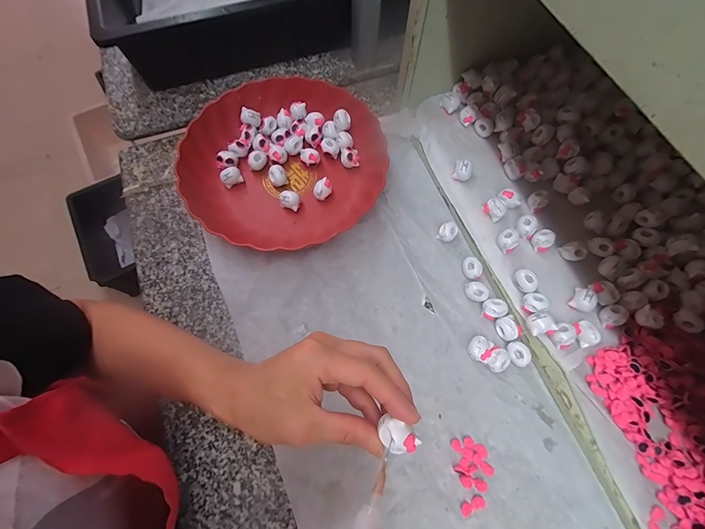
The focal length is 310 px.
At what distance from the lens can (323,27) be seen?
1.501 ft

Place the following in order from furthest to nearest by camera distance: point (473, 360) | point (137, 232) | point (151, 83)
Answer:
point (151, 83) → point (137, 232) → point (473, 360)

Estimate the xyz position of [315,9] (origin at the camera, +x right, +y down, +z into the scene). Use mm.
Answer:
(-50, -346, 425)

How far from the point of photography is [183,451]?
308 millimetres

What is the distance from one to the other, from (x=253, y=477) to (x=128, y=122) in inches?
19.09

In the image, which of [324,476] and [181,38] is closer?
[324,476]

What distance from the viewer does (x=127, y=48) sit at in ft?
1.28

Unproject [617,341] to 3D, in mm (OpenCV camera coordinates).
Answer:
(276, 80, 326)

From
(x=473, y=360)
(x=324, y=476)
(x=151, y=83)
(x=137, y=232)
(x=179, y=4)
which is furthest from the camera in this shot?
(x=179, y=4)

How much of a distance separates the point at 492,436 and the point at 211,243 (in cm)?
37.7

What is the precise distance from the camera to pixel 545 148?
0.40 meters

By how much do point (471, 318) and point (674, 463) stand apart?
0.687 feet

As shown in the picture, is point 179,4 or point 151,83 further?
point 179,4

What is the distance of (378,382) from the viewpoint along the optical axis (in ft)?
0.65

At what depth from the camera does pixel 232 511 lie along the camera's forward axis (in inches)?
11.50

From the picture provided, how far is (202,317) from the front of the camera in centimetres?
35.5

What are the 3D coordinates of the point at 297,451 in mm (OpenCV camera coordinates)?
(-54, 185, 309)

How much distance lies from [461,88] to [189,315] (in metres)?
0.45

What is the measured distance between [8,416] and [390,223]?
348 mm

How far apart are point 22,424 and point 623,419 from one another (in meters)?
0.46

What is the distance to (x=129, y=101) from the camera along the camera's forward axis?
1.506ft

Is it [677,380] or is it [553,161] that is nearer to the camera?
[677,380]

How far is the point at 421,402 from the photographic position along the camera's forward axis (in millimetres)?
322
